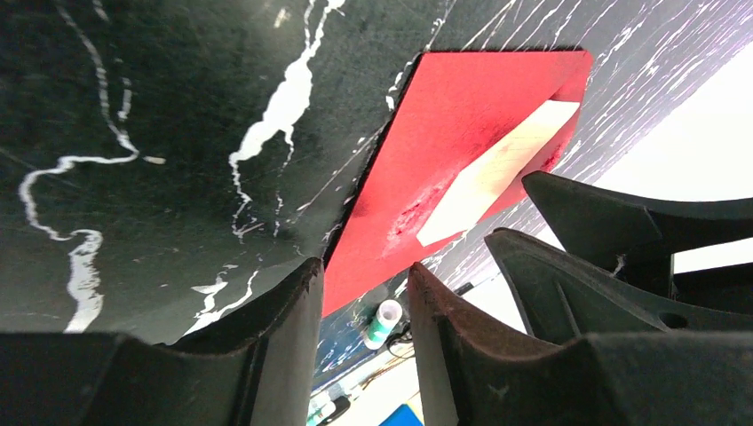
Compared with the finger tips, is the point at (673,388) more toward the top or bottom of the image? Bottom.
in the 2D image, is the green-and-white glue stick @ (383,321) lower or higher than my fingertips Lower.
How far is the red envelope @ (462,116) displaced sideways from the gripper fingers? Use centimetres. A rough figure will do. Right 4 cm.
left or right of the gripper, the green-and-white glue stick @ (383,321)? Right.
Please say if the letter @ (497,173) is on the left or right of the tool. Right.
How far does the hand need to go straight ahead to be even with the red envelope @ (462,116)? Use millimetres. 35 mm.
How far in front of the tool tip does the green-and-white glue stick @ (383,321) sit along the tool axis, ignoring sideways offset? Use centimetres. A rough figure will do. 6 cm.
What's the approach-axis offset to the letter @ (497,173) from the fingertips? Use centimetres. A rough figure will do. 8 cm.
